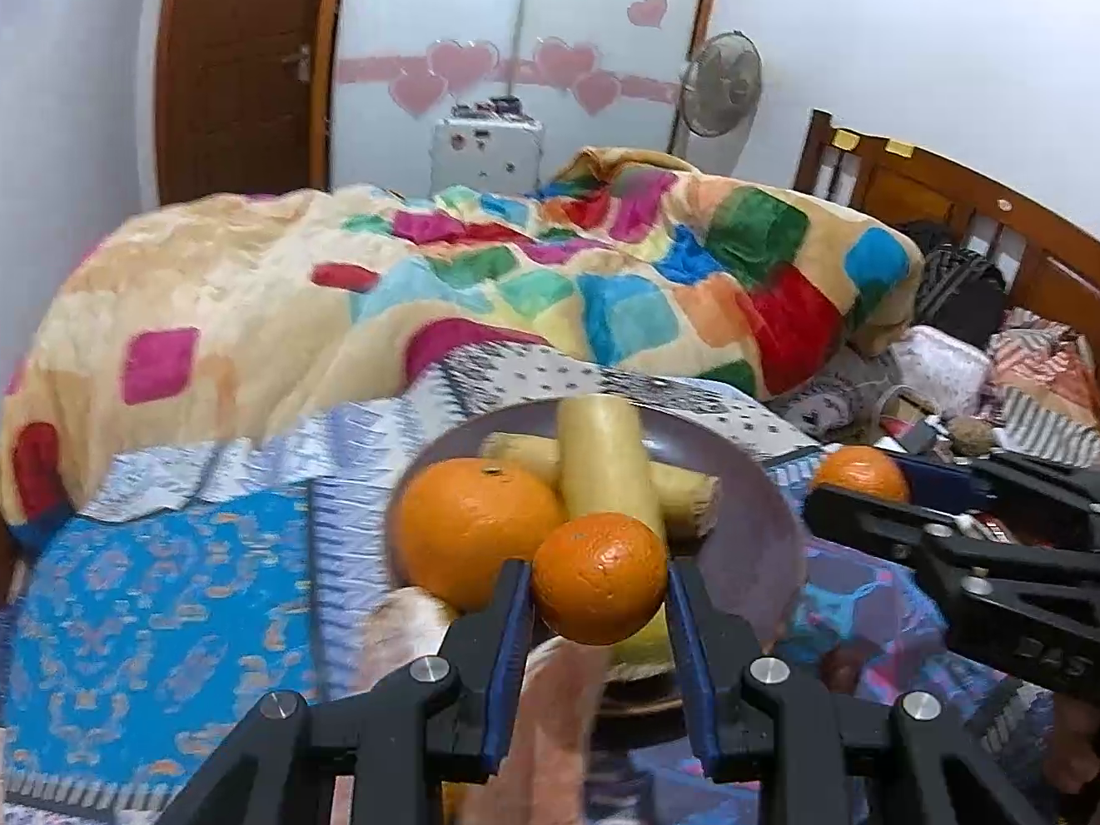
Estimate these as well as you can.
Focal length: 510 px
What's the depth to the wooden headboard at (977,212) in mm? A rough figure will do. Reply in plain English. Approximately 969 mm.
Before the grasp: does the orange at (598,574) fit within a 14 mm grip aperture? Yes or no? no
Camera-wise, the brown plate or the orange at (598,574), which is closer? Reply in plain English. The closer one is the orange.
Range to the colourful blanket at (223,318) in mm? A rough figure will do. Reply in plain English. It's about 397 mm away.
